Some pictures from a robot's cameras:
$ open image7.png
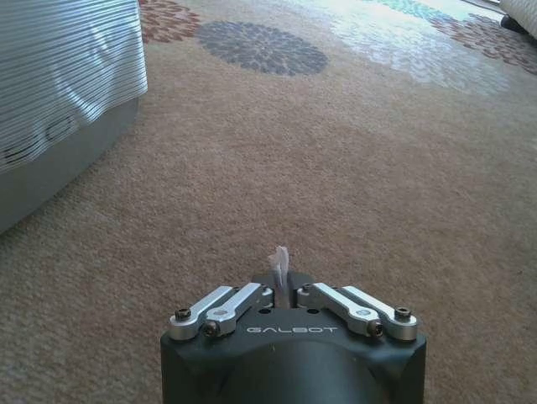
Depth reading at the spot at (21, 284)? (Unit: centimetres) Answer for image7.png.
Looks like 23.1 centimetres.
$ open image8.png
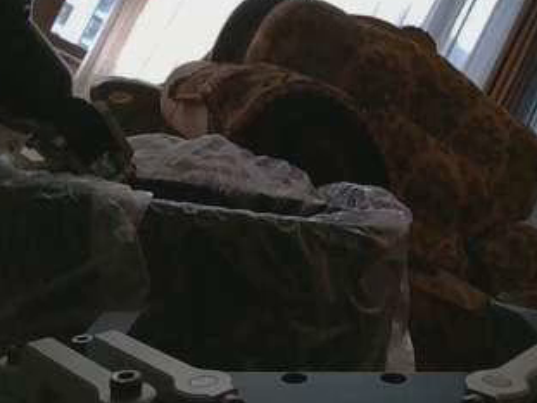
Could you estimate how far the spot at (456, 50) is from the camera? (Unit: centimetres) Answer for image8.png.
About 389.0 centimetres.
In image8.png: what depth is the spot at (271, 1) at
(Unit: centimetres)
Depth: 184.8 centimetres.
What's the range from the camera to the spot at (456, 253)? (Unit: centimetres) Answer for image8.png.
About 169.7 centimetres.
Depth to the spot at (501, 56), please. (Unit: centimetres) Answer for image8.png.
Somewhere near 396.8 centimetres.
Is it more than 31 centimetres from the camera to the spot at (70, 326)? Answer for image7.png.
No.
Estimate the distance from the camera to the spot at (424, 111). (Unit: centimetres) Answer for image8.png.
Roughly 182.6 centimetres from the viewpoint.
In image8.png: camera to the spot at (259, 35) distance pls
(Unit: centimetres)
It's roughly 171.9 centimetres from the lens.
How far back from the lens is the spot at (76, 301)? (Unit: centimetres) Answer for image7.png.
The camera is 23.1 centimetres from the spot at (76, 301).
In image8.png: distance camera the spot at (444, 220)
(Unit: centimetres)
Close to 173.1 centimetres.
